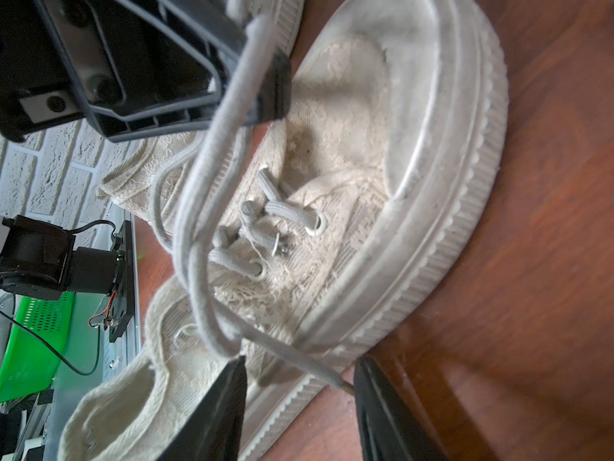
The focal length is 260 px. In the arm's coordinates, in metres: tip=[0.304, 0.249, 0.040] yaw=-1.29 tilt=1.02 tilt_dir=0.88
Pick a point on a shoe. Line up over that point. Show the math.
Shoe: pixel (349, 215)
Where the gripper would land: (308, 372)
Error right in the picture ≈ 0.030 m
Error up in the picture ≈ 0.047 m
Picture right, in the arm's axes = (cos(yaw), sin(yaw)) = (cos(-1.29), sin(-1.29)) = (0.277, -0.961)
Picture up, in the arm's axes = (-sin(yaw), cos(yaw)) = (0.961, 0.277)
Move = error right * picture right + error up * picture up = 0.030 * (0.277, -0.961) + 0.047 * (0.961, 0.277) = (0.053, -0.016) m
Goal = tip + move = (0.304, 0.249) + (0.053, -0.016) = (0.357, 0.233) m
Length of the move = sqrt(0.053^2 + (-0.016)^2) = 0.055 m
Already lined up (within 0.02 m)? 0.055 >= 0.02, so no
